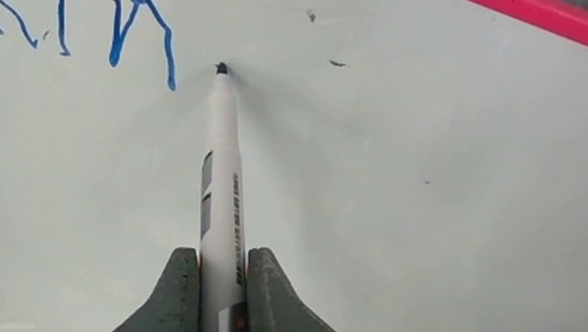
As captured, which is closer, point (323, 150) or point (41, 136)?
point (323, 150)

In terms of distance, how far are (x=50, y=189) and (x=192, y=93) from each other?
0.089m

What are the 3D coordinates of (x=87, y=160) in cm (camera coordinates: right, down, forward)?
(-7.6, -0.2, 23.3)

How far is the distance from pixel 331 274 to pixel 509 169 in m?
0.075

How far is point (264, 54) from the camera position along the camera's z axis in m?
0.182

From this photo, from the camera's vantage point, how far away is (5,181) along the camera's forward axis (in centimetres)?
25.6

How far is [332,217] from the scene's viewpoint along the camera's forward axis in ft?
0.692

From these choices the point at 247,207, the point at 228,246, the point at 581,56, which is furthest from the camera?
the point at 247,207

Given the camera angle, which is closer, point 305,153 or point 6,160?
point 305,153

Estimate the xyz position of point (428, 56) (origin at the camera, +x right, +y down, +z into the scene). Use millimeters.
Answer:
(34, -28, 168)

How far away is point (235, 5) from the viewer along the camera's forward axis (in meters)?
0.176

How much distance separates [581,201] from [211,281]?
11.5 centimetres

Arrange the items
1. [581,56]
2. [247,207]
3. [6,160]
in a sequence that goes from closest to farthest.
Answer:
[581,56]
[247,207]
[6,160]

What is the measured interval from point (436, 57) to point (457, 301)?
0.088 m

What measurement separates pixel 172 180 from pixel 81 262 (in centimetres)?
7.9

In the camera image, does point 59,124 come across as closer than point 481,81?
No

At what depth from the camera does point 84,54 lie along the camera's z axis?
202 mm

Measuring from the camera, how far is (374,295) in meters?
0.226

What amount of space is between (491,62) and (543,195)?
43 millimetres

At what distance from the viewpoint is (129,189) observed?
0.235m

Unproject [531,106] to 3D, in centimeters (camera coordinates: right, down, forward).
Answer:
(5.9, -1.5, 16.8)

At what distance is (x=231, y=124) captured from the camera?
0.167m

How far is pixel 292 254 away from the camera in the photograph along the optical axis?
228mm
